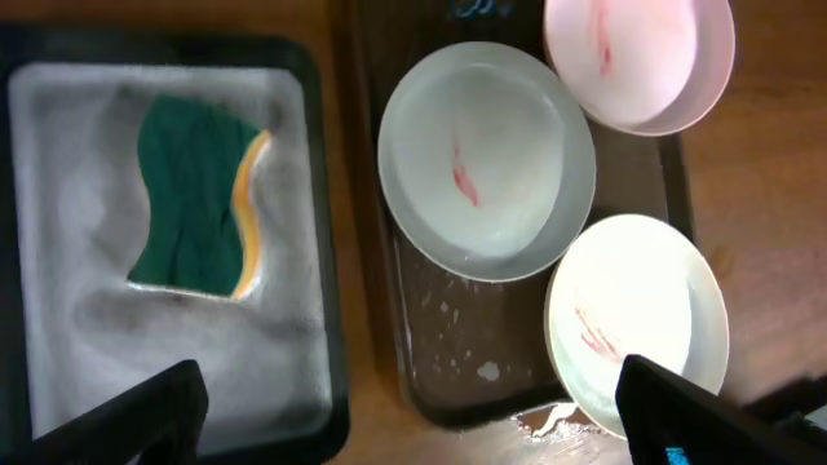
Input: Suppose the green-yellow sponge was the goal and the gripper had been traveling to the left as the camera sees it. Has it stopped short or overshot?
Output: stopped short
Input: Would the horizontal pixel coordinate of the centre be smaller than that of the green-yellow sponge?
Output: no
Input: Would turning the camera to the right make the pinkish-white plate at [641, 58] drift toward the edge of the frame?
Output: no
